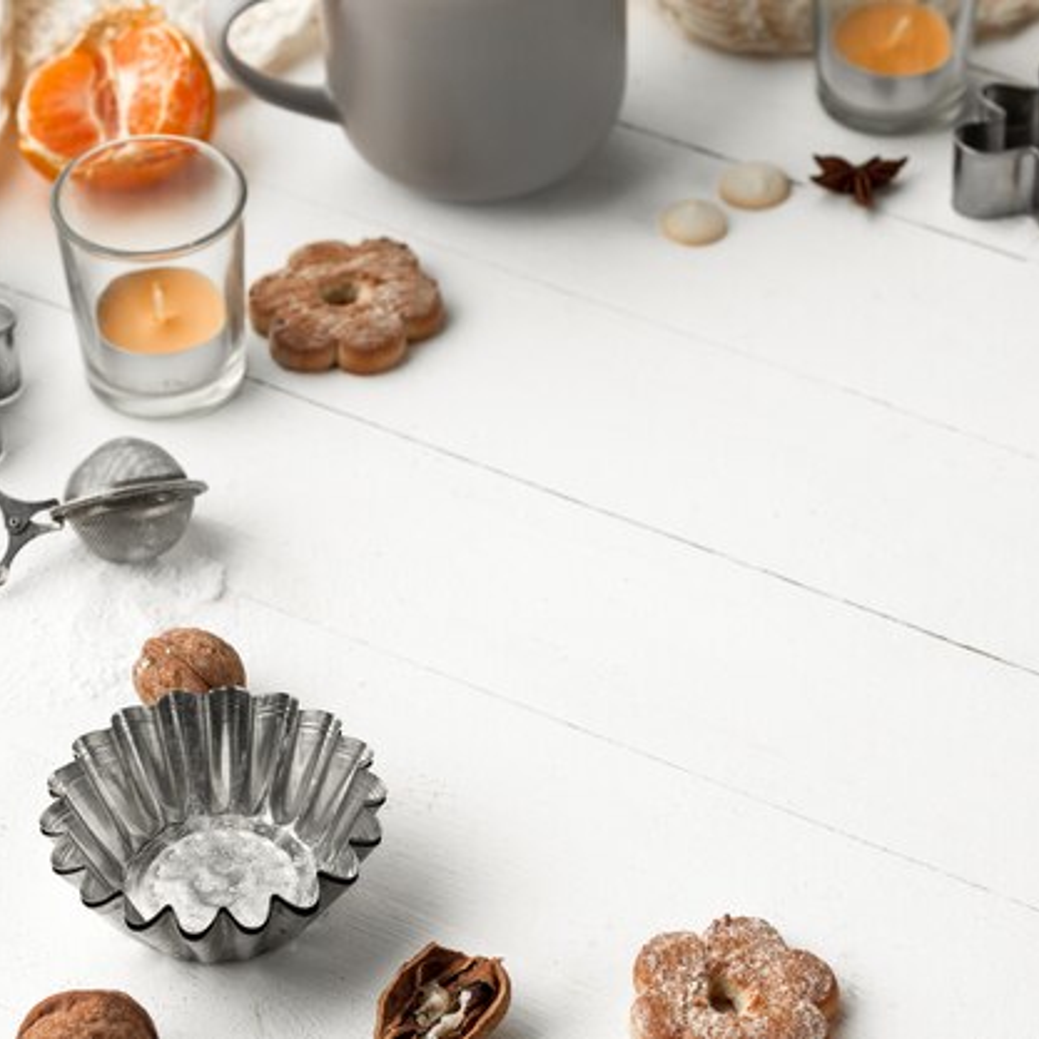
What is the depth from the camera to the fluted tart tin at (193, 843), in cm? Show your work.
Edges: (39, 830), (383, 832)
Physical size across the line of sight ≈ 8.9 cm
Size in pixels = √((383 - 39)² + (832 - 830)²) = 344 px
Focal length ≈ 3530 px
Depth = focal length × physical size / size in pixels = 3530 × 8.9 / 344 = 91.3 cm
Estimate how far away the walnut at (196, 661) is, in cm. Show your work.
Edges: (131, 676), (241, 658)
Physical size across the line of sight ≈ 3.0 cm
Size in pixels = √((241 - 131)² + (676 - 658)²) = 111 px
Depth = focal length × physical size / size in pixels = 3530 × 3.0 / 111 = 95.4 cm
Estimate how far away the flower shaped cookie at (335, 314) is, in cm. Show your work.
Edges: (248, 303), (445, 304)
Physical size across the line of sight ≈ 5.9 cm
Size in pixels = √((445 - 248)² + (304 - 303)²) = 197 px
Depth = focal length × physical size / size in pixels = 3530 × 5.9 / 197 = 105.7 cm
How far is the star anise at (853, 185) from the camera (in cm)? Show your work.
Edges: (812, 158), (907, 163)
Physical size across the line of sight ≈ 3.0 cm
Size in pixels = √((907 - 812)² + (163 - 158)²) = 95 px
Depth = focal length × physical size / size in pixels = 3530 × 3.0 / 95 = 111.5 cm
